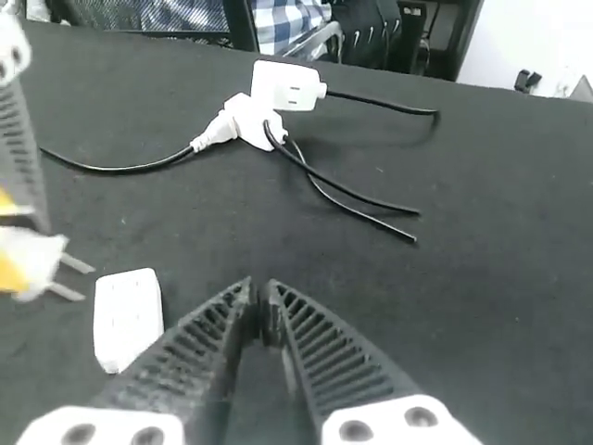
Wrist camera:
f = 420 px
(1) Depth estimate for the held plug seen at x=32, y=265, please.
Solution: 157 millimeters
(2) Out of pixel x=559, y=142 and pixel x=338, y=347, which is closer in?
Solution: pixel x=338, y=347
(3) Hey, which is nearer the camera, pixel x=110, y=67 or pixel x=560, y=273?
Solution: pixel x=560, y=273
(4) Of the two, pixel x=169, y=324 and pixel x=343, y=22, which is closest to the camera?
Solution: pixel x=169, y=324
